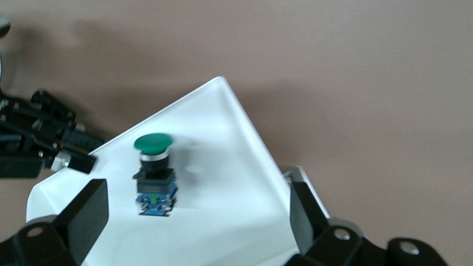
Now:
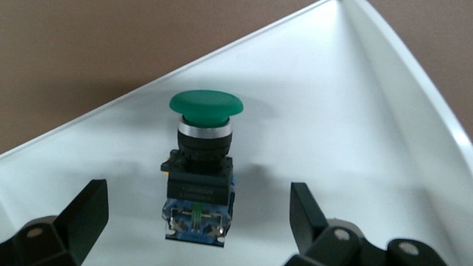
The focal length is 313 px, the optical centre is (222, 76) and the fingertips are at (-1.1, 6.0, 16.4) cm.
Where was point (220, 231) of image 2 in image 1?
[166, 208]
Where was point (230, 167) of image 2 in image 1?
[170, 173]
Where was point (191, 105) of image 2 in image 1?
[145, 144]
